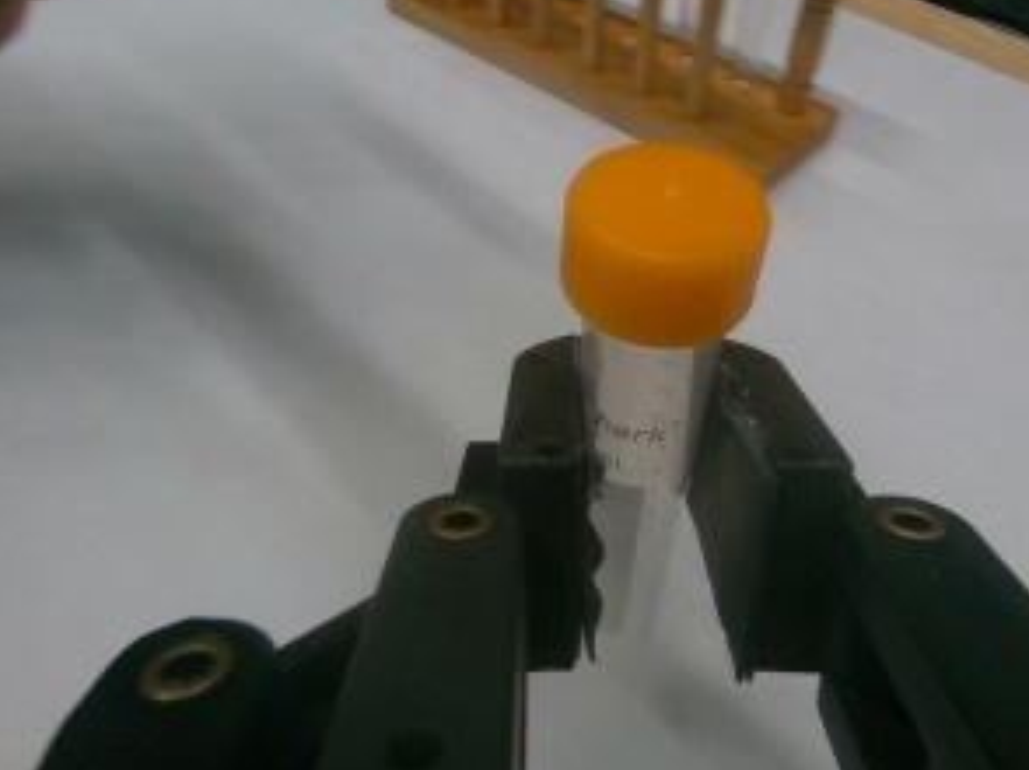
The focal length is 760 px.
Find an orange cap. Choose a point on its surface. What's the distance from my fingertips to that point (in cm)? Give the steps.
Where the fingertips would meet: at (625, 407), depth ≈ 11.2 cm
Orange cap: at (666, 225), depth ≈ 6.0 cm
Forward = object depth - fingertip depth = 6.0 - 11.2 = -5.2 cm
Right of the fingertips ≈ -0.1 cm
Down from the fingertips ≈ -1.7 cm
Straight-line distance = √(forward² + right² + down²) = √((-5.2)² + (-0.1)² + (-1.7)²) = 5.5 cm
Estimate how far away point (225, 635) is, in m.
0.06
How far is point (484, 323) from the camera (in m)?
0.27
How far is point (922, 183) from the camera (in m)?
0.34
